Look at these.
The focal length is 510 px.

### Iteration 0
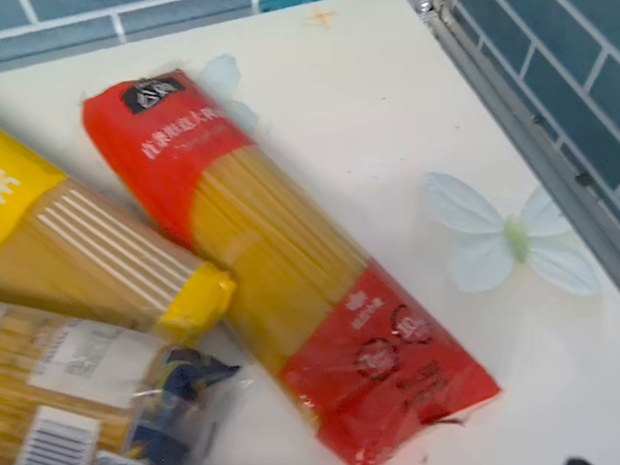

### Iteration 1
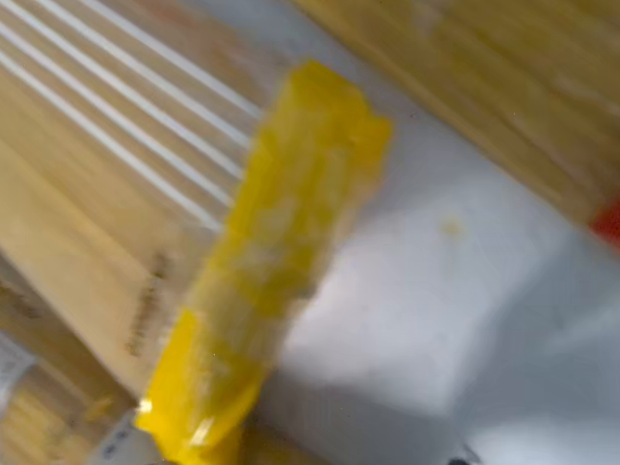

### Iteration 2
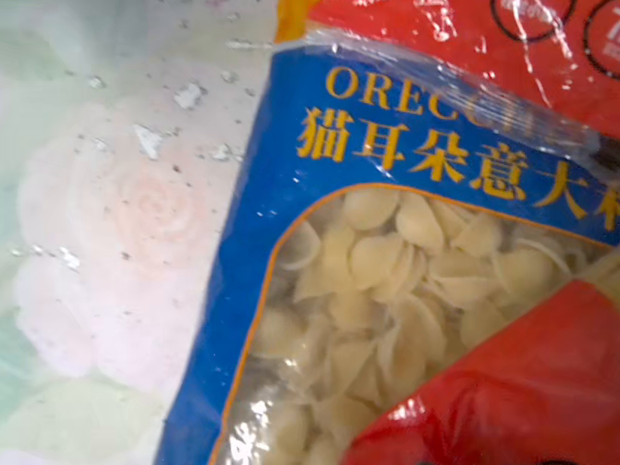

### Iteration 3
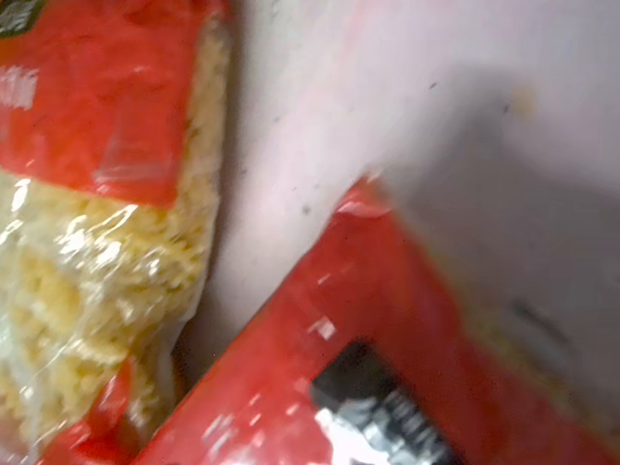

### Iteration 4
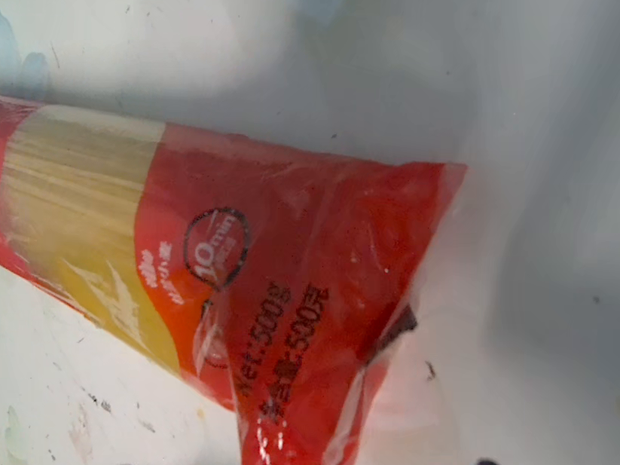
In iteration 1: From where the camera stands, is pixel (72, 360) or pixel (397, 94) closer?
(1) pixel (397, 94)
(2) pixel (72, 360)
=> 1
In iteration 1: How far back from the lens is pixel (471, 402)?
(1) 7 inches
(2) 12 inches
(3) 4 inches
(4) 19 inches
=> 3
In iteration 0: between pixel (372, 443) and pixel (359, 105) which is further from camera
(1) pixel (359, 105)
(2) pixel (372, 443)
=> 1
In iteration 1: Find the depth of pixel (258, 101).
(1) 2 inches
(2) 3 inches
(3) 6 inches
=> 2
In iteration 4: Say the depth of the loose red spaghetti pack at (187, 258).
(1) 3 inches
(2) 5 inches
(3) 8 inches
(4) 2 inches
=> 2
